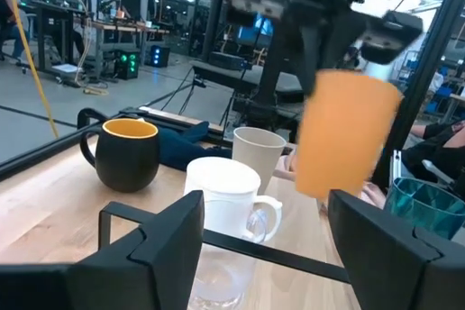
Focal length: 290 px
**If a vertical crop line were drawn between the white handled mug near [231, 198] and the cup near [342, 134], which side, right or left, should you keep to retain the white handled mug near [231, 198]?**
Left.

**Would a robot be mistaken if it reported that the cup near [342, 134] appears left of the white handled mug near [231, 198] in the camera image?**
Yes.

